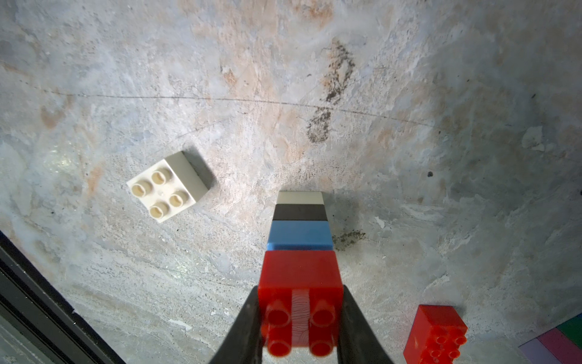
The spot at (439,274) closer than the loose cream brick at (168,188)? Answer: Nope
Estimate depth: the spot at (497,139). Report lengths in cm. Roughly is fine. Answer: 14 cm
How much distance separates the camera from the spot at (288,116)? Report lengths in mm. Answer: 133 mm
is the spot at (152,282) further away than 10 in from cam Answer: Nope
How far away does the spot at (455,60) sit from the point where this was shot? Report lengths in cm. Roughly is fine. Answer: 12 cm
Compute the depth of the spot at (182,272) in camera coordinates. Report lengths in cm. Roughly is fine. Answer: 18 cm
